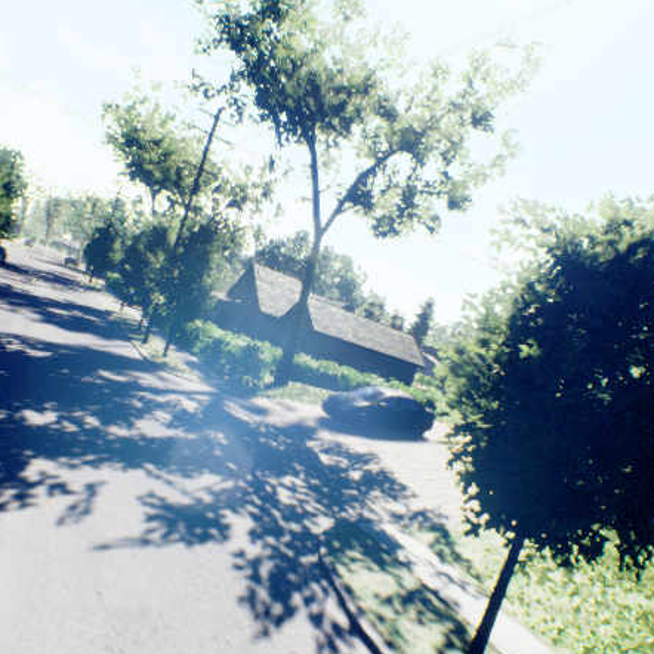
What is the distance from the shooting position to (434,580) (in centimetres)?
832

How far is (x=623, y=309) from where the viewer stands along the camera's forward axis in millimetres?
5789

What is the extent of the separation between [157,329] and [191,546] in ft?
87.4

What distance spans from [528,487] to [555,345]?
1.78 meters

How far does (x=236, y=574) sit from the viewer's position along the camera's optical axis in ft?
20.8

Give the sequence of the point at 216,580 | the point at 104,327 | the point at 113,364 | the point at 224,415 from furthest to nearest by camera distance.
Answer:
the point at 104,327 → the point at 113,364 → the point at 224,415 → the point at 216,580

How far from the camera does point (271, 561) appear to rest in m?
7.05

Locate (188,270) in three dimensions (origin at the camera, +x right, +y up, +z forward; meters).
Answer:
(-6.32, 2.55, 20.99)

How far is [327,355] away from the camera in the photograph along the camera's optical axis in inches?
1391

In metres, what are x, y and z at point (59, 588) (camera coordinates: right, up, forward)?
(-2.93, -2.86, 4.84)

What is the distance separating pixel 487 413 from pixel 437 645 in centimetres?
322

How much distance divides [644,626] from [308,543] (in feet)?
21.4

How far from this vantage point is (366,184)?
1016 inches

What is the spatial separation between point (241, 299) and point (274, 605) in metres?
40.3

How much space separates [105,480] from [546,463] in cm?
664

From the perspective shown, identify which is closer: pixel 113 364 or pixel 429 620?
pixel 429 620

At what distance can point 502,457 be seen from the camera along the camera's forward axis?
608 cm

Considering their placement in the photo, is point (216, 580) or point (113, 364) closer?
point (216, 580)

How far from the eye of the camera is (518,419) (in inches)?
220

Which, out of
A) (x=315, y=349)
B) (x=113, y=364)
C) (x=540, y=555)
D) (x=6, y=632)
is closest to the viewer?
(x=6, y=632)

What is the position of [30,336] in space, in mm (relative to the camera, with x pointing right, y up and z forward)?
(-10750, -363, 16150)

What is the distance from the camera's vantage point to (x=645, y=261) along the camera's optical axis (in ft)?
18.4

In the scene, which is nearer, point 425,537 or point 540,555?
point 540,555
